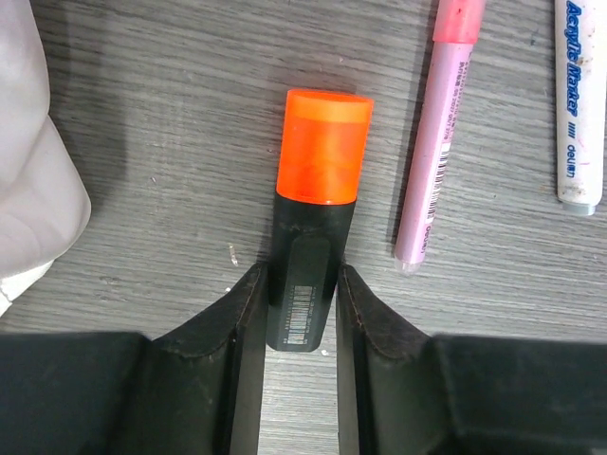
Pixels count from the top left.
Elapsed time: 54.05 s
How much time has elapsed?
54.05 seconds have elapsed.

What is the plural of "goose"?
Geese

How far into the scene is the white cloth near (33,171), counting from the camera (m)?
0.108

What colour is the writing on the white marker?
The writing is blue.

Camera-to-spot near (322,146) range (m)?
0.109

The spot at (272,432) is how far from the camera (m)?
0.205

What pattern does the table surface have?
It has a streaky wood-grain pattern.

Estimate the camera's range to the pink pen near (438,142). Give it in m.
0.118

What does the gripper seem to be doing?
It seems to be grasping a short, thick pen-like object on the table.

